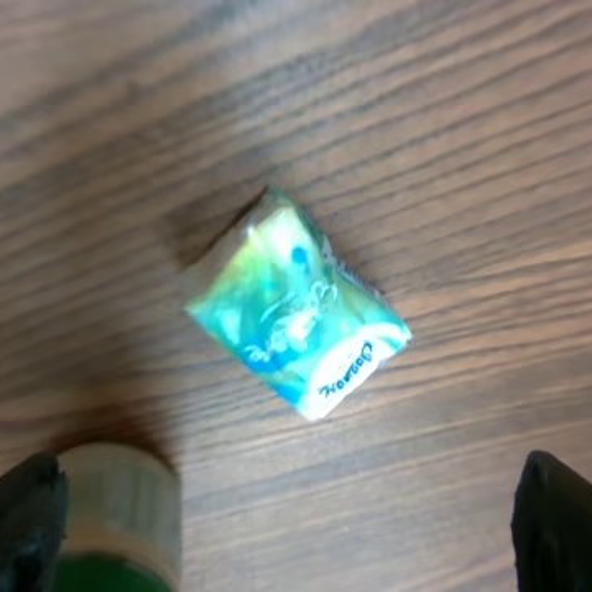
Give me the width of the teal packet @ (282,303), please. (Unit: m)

Around 0.047 m across.

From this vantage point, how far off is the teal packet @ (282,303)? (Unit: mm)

Close to 178 mm.

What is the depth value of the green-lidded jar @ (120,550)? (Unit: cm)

Approximately 17.5 cm.

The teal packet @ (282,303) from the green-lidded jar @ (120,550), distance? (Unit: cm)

Around 9.7 cm, point to point.

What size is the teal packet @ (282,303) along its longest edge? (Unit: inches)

Estimated 2.9 in.

